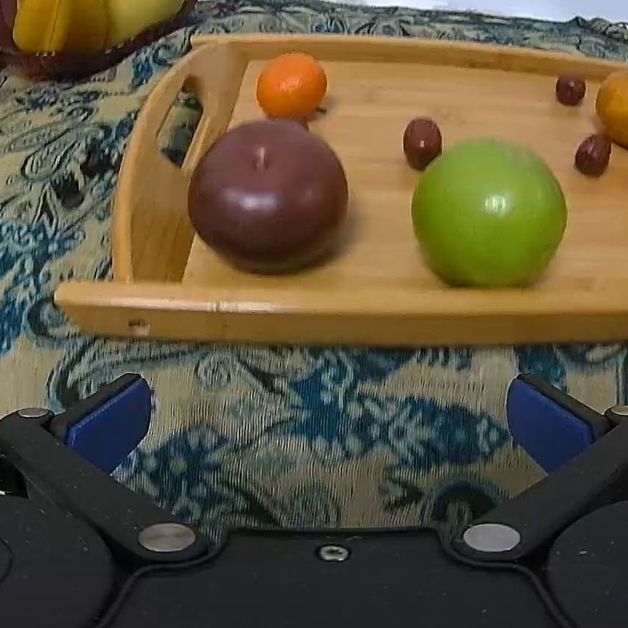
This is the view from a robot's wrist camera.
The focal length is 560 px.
Q: Pushing it toward the image centre, which direction does the glossy green apple located at column 488, row 210 go: left or right?
A: left
Q: Once the photo is flipped left to right, which side of the frame holds the glossy green apple located at column 488, row 210, right or left?
A: left
